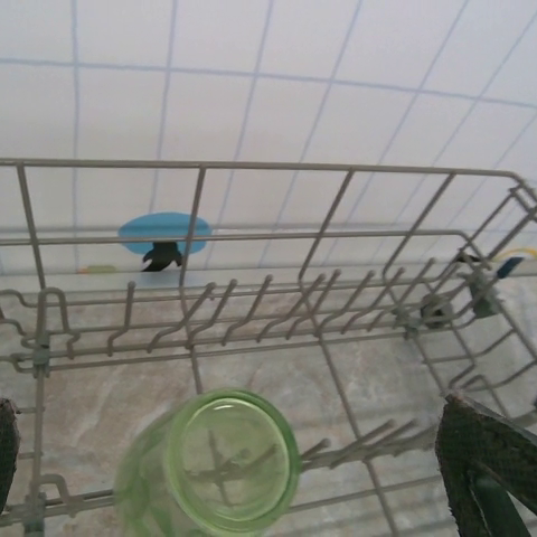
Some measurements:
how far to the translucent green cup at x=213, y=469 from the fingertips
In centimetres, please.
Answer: 11.3 centimetres
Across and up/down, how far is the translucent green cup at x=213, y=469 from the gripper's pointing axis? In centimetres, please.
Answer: 0.6 centimetres to the left and 9.5 centimetres down
